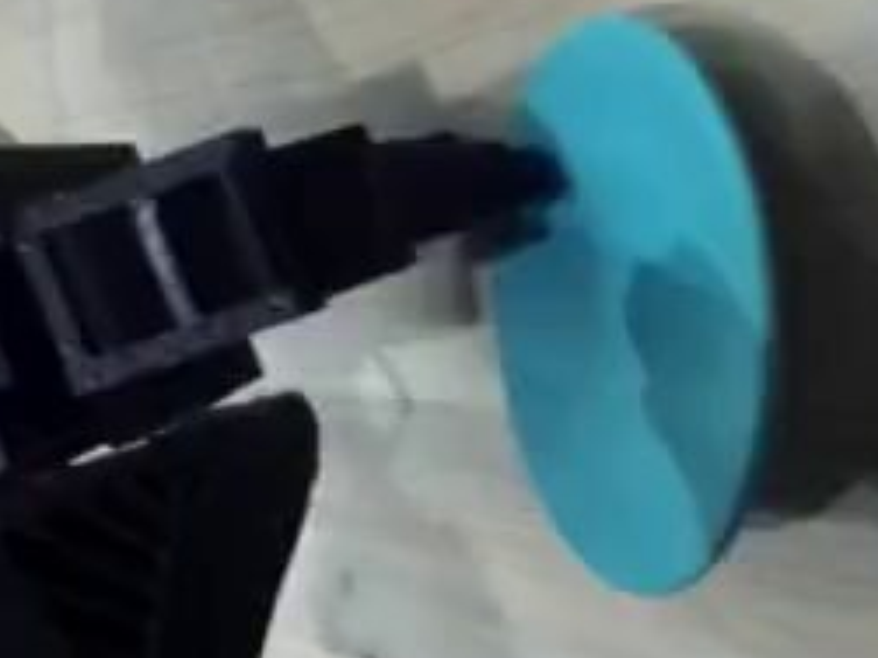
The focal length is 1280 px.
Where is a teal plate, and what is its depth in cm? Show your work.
Location: (634, 295)
Endpoints: (631, 19), (631, 589)
Apparent size = 589 − 19 = 570 px
True size ≈ 11.3 cm
Distance from the camera = focal length × true size / apparent size = 1280 × 11.3 / 570 = 25.4 cm
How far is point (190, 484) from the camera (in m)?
0.17
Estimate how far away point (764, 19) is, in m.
0.24
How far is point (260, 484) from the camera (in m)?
0.17
